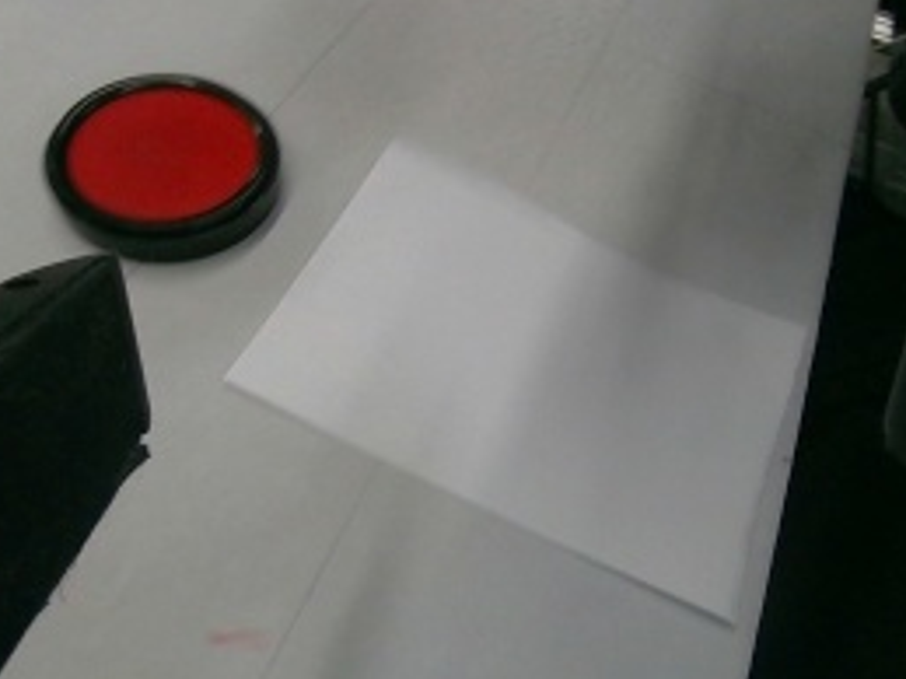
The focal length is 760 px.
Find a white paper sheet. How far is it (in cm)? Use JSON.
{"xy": [550, 379], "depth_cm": 22.3}
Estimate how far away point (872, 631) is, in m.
0.214
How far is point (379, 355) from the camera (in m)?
0.219
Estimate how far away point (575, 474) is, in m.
0.209
